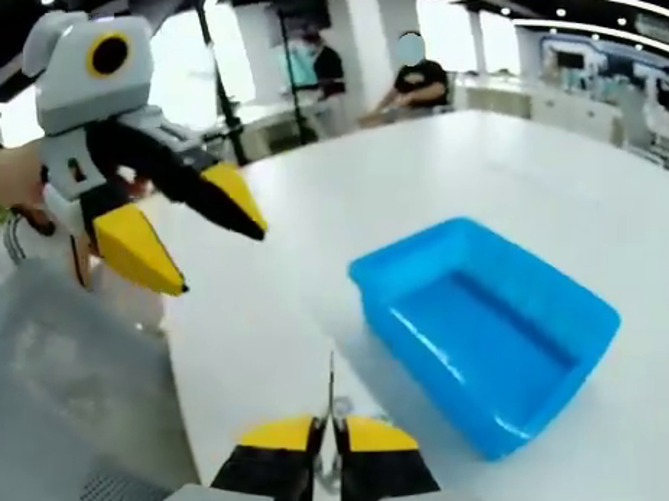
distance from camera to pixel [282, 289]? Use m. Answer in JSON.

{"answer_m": 0.301}

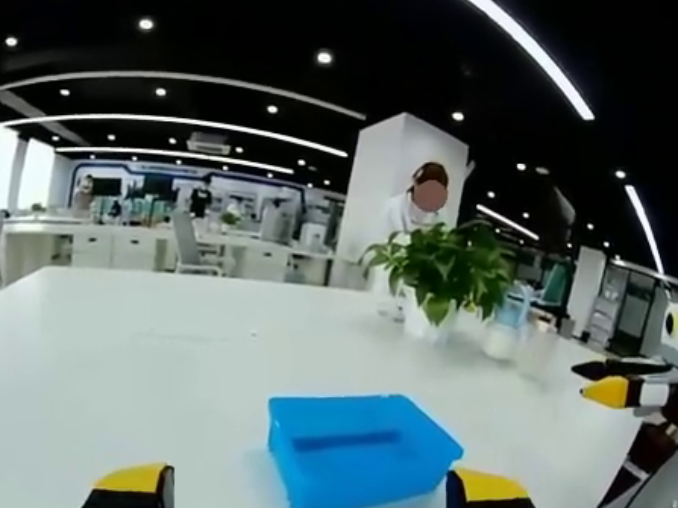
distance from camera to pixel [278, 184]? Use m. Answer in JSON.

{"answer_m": 5.215}

